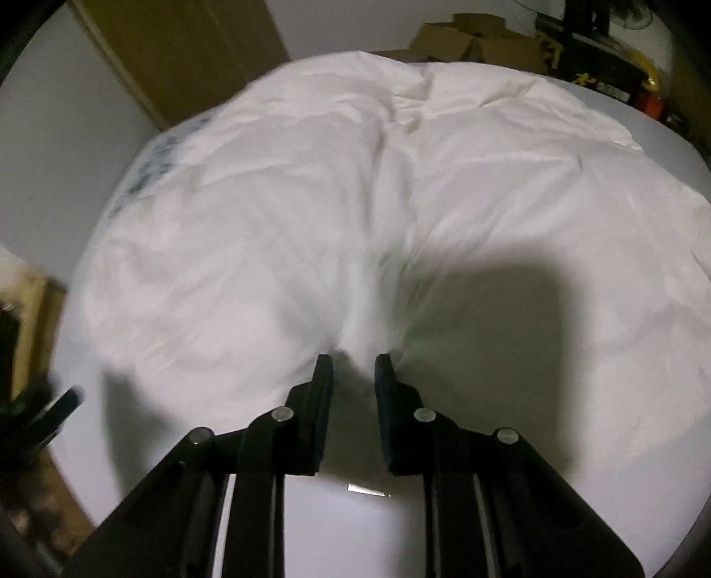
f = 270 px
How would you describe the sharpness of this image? Soft and slightly blurry
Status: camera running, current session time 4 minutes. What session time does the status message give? The status message gives a session time of 4 minutes.
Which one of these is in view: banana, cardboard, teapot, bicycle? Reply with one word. Cardboard
Depth reading at the garment @ (276, 213)? 18.3 centimetres
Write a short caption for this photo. Gripper over white fabric on a table
